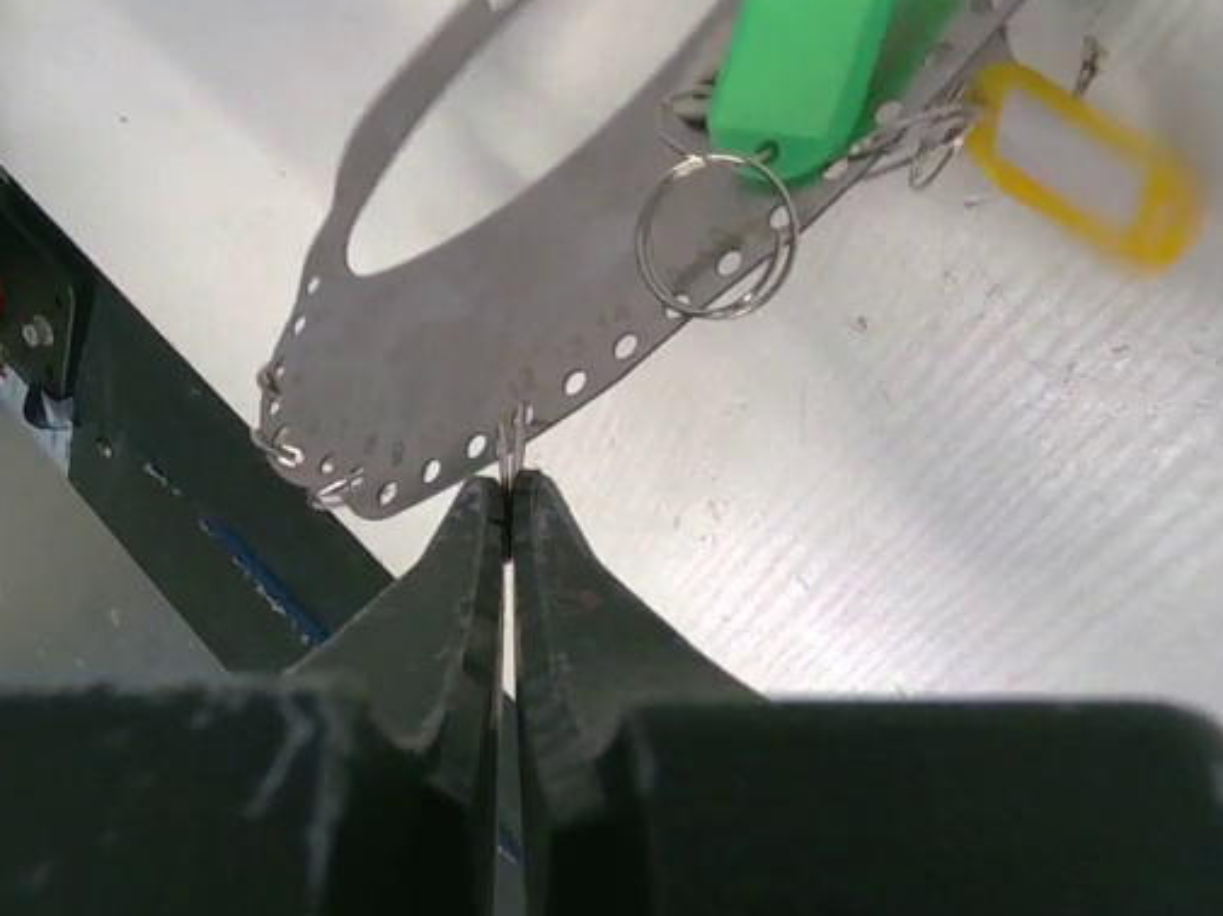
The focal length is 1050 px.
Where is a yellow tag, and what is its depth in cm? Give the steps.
Location: (1086, 168)
Opposite edges: (985, 113), (1194, 230)
Apparent span = sqrt((1194 - 985)^2 + (230 - 113)^2) = 240 px
True span ≈ 4.0 cm
Depth = focal length * true span / apparent span = 1050 * 4.0 / 240 = 17.5 cm
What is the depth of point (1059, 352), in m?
0.195
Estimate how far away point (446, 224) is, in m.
0.281
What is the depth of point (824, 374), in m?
0.226
